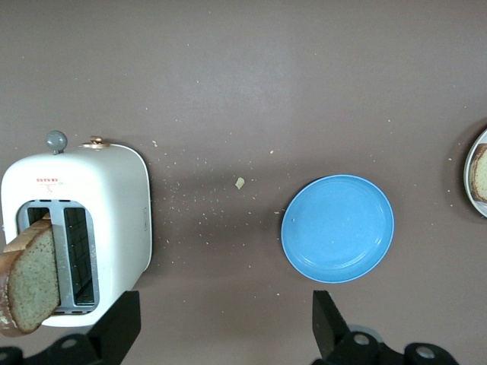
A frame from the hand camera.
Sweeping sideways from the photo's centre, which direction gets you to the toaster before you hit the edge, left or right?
Left
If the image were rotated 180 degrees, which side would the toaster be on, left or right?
Right
